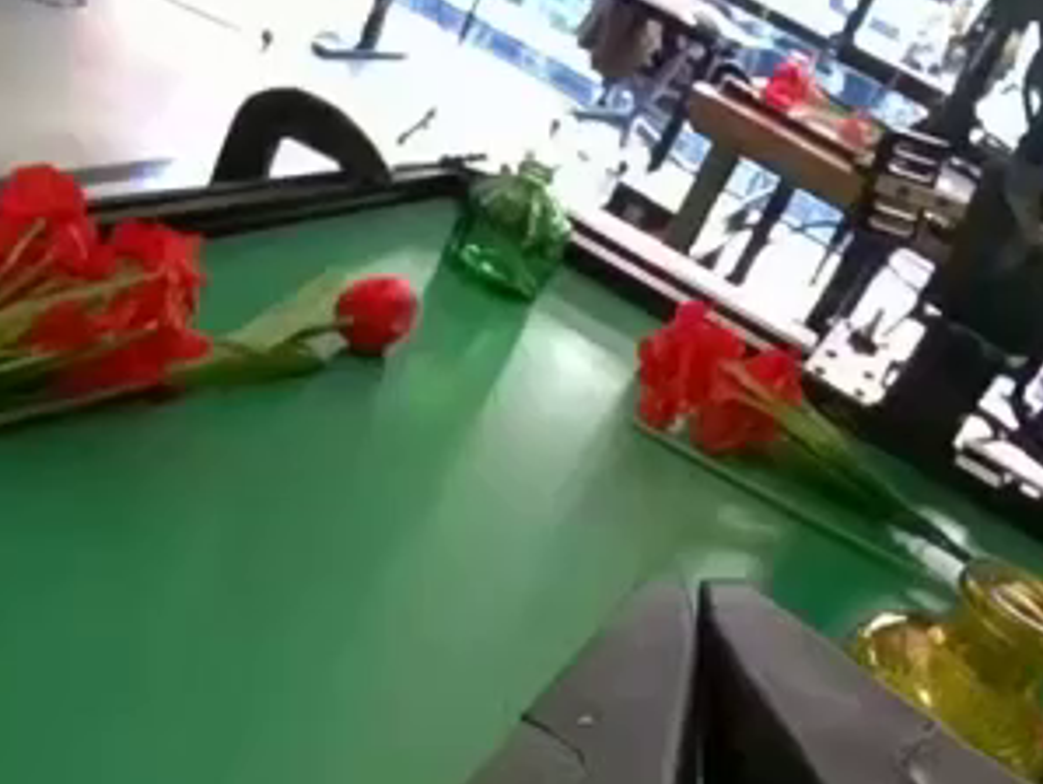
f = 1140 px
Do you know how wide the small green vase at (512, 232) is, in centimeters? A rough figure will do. 6
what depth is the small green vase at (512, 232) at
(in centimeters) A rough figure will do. 67
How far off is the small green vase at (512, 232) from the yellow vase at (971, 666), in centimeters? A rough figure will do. 48
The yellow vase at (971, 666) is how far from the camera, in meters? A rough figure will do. 0.24
